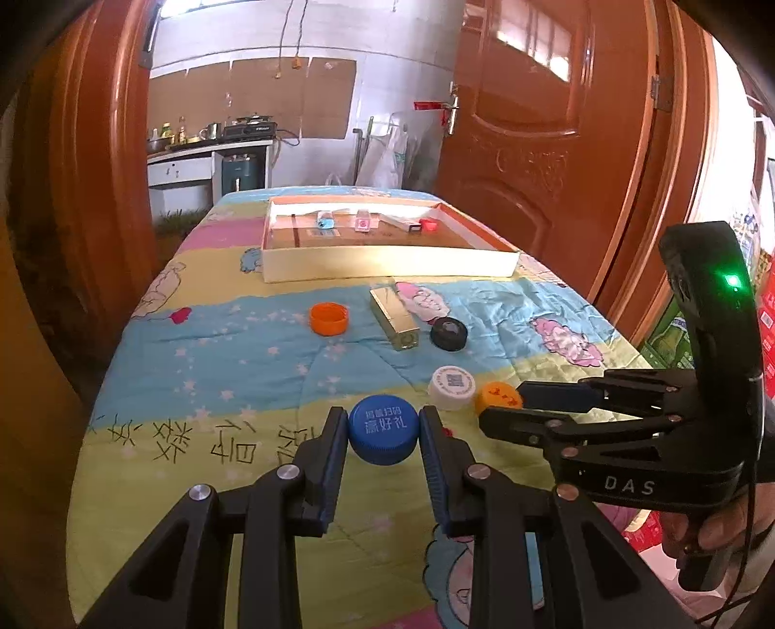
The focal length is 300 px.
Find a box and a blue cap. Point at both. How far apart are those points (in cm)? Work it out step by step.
Box: at (378, 258), depth ≈ 28.6 cm
Blue cap: at (383, 422), depth ≈ 11.5 cm
Offset in the image plane ≈ 11.2 cm
Depth offset = 28.6 - 11.5 = 17.1 cm
Straight-line distance = √(offset in the image plane² + depth offset²) = √(11.2² + 17.1²) = 20.4 cm
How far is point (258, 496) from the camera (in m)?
0.063
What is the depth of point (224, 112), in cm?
137.5
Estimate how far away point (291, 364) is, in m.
0.190
